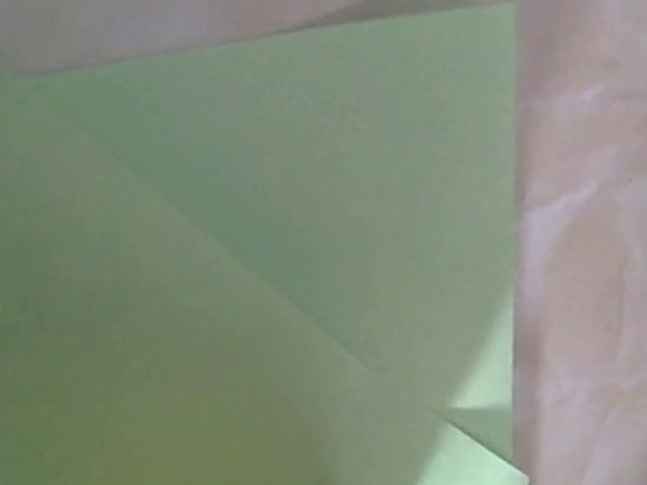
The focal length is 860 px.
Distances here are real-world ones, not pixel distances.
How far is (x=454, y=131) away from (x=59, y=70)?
0.04 meters

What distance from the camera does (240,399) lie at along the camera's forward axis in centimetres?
8.1

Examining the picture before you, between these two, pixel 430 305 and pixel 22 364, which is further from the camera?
pixel 430 305

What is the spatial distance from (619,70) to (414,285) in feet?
0.14

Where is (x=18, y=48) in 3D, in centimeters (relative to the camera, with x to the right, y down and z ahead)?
(-2.2, -1.4, 6.2)

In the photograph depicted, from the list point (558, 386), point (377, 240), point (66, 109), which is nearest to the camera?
point (66, 109)

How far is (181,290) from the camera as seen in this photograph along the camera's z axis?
7.5 cm

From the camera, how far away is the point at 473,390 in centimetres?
10.3

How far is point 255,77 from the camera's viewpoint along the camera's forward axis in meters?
0.07

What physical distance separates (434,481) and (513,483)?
0.63 inches

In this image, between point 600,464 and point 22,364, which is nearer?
point 22,364

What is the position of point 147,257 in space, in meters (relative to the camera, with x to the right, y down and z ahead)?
(-0.015, 0.001, 0.072)

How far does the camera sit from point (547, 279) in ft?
0.36

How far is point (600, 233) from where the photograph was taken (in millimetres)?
114

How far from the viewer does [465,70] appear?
0.09m

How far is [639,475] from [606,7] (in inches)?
2.97

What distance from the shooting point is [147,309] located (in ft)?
0.24

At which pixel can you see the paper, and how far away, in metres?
(199, 277), 0.076 metres
